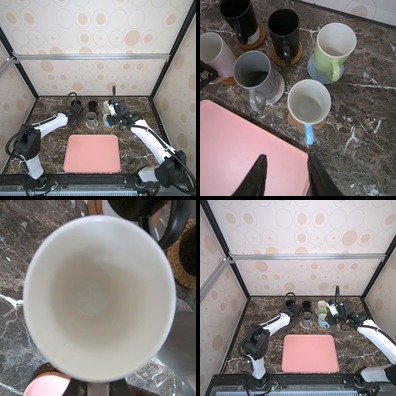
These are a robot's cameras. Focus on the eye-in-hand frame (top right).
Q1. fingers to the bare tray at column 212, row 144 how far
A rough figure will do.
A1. 12 inches

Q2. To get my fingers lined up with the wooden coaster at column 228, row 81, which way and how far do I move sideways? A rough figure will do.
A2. Left by 7 inches

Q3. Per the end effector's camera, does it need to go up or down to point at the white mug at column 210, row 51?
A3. Up

